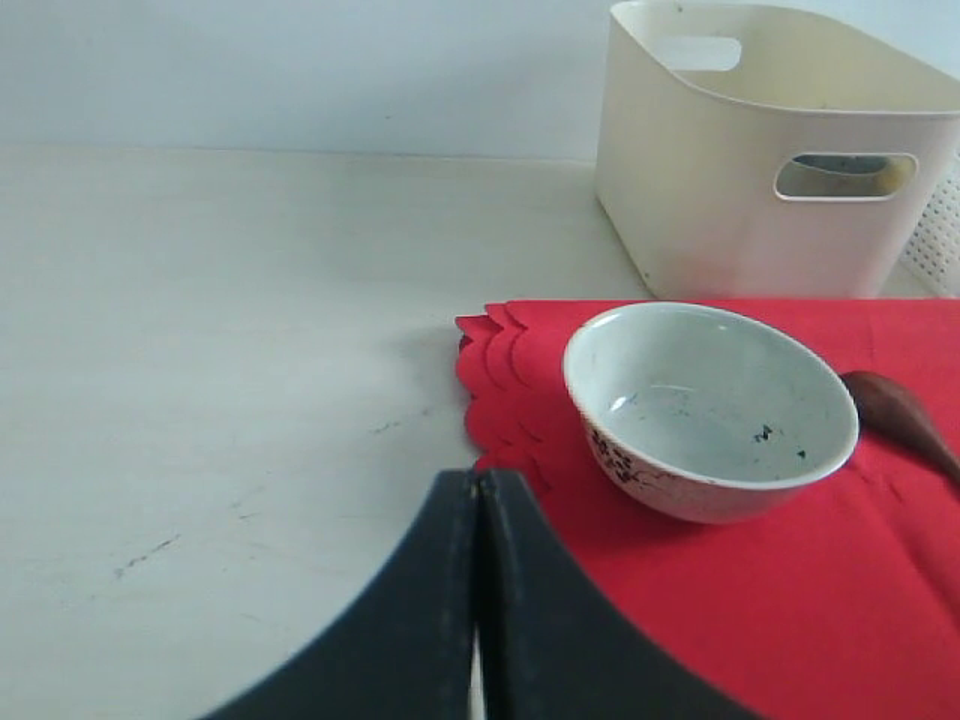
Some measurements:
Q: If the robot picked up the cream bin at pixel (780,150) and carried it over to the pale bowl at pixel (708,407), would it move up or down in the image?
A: Down.
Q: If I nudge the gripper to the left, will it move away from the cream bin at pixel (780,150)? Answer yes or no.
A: Yes.
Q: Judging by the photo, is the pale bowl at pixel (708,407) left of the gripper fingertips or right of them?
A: Right.
